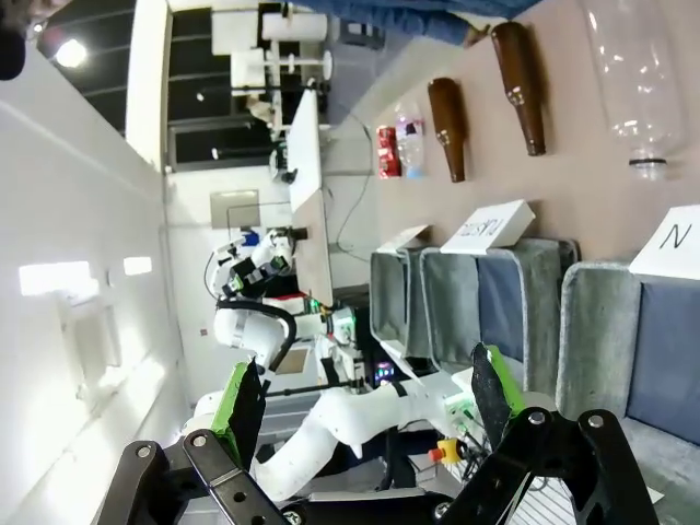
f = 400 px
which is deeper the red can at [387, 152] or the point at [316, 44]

the point at [316, 44]

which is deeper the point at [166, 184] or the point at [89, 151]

the point at [166, 184]

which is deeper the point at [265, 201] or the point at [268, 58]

the point at [265, 201]

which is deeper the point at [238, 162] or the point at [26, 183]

the point at [238, 162]

